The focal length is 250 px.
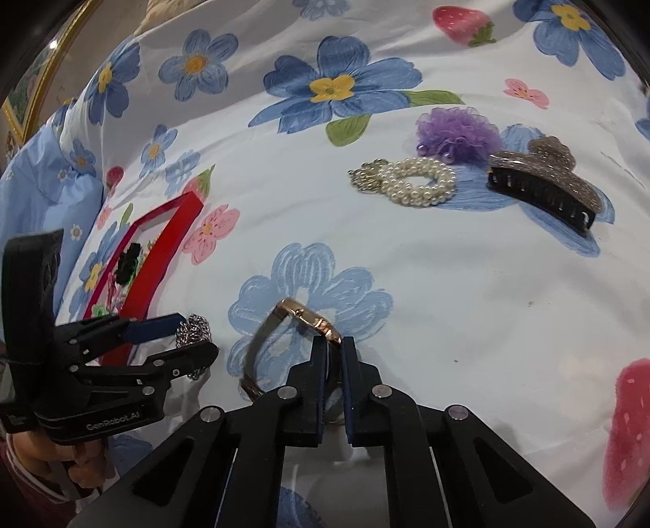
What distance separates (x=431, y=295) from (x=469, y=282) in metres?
0.024

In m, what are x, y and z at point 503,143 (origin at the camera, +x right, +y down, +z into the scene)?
(0.166, -0.130, 0.171)

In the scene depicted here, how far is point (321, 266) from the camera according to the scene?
0.537 ft

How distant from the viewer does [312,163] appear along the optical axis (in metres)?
0.232

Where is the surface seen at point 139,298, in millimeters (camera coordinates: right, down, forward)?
(-202, 21, 208)

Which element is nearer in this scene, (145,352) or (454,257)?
(454,257)

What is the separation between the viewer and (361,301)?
141 mm

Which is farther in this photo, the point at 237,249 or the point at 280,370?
the point at 237,249

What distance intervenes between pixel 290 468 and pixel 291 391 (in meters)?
0.060

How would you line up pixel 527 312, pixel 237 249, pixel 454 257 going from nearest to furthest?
pixel 527 312, pixel 454 257, pixel 237 249

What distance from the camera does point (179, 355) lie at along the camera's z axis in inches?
5.34

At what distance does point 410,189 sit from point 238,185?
0.199m

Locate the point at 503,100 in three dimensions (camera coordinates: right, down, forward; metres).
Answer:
(0.234, -0.241, 0.210)

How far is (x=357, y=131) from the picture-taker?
237 mm

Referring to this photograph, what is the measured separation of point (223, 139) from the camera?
1.169 feet

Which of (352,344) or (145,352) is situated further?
(145,352)

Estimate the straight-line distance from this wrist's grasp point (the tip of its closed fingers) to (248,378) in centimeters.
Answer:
5.7

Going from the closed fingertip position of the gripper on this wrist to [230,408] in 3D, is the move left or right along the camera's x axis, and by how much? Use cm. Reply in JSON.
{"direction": "left", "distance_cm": 6.3}

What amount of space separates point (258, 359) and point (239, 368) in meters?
0.015

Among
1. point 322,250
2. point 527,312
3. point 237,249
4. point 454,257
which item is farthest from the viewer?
point 237,249

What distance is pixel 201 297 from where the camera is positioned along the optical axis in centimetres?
19.3

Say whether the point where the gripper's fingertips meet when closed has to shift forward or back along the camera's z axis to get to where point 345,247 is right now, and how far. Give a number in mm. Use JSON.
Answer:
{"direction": "forward", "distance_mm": 35}

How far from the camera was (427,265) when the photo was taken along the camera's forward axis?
0.451ft

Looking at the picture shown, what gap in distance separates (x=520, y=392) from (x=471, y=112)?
0.227 m

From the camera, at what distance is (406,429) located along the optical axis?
0.197 feet

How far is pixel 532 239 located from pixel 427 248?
7.2cm

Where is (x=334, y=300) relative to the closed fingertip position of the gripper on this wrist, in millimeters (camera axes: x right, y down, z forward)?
(1, -24, 19)
